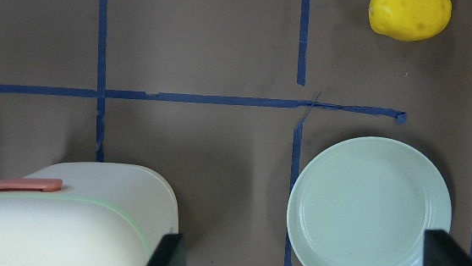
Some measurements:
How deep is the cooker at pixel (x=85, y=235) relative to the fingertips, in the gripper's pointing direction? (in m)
About 0.145 metres.
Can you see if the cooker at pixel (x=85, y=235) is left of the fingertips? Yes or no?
Yes
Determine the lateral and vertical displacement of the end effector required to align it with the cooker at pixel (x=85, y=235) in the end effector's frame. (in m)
Left 0.160 metres / down 0.063 metres.
